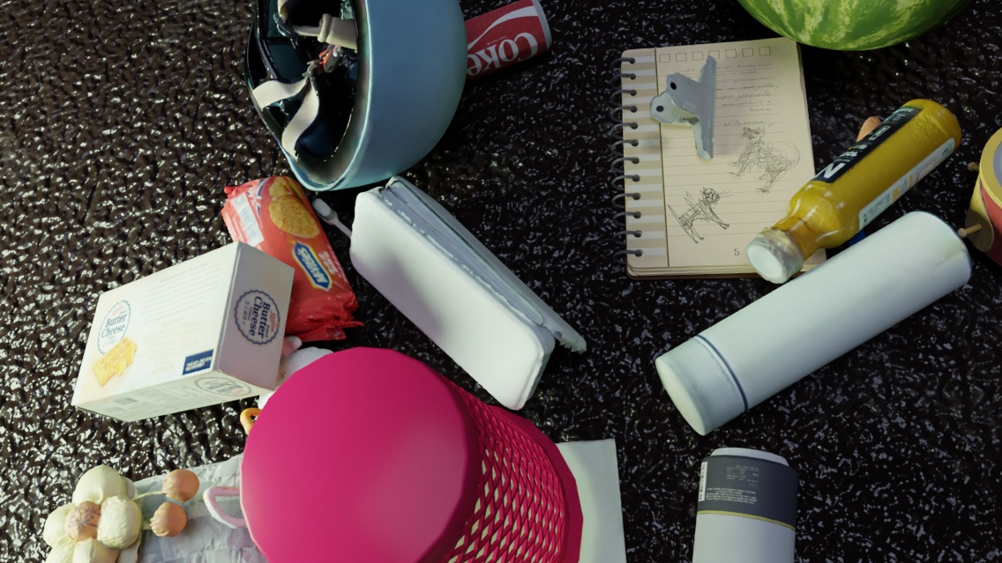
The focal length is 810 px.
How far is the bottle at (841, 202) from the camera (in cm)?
62.2
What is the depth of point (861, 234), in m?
0.654
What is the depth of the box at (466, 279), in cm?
65.8
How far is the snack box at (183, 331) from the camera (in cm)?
65.5
